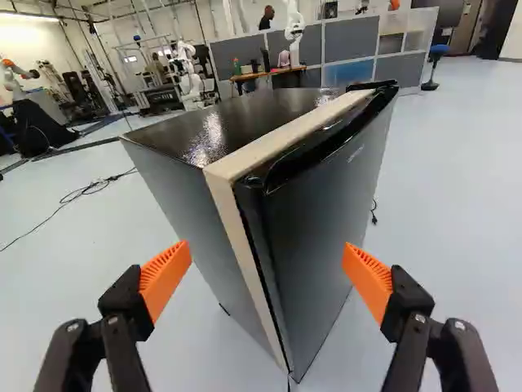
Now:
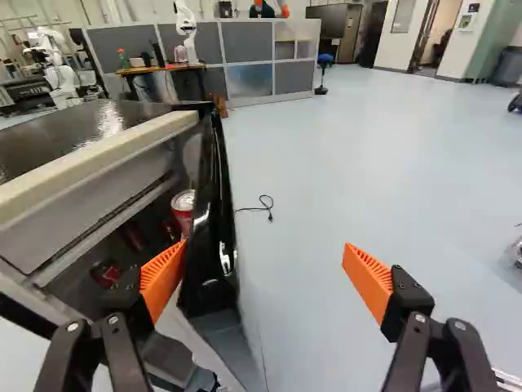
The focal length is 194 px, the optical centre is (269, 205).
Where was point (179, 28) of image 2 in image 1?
[289, 33]
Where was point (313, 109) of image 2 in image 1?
[420, 107]
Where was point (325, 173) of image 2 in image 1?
[442, 179]
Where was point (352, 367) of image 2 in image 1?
out of view
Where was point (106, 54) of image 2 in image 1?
[222, 64]
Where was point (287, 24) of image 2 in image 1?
[397, 16]
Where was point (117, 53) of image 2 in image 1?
[233, 62]
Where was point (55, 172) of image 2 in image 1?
[304, 130]
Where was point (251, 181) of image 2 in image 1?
hidden
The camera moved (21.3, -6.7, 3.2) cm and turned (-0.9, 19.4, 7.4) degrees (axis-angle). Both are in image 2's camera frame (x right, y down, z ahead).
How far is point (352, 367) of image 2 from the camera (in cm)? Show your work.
Same point in image 1: out of view, so can't triangulate
Depth ~ 69.8 cm
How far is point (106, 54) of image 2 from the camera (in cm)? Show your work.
Same point in image 1: (222, 64)
Lens distortion: too large to triangulate
Depth ~ 230.1 cm
